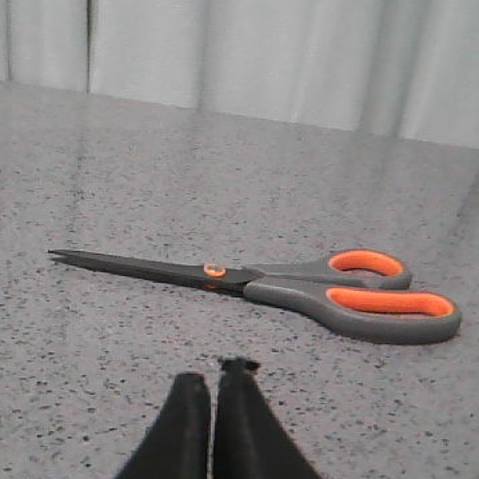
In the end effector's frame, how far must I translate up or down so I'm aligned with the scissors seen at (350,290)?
The gripper's vertical error to the scissors seen at (350,290), expressed in its own frame, is 0.066 m down.
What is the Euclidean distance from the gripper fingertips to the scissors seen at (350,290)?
Right now, the scissors seen at (350,290) are 0.214 m from the gripper tips.
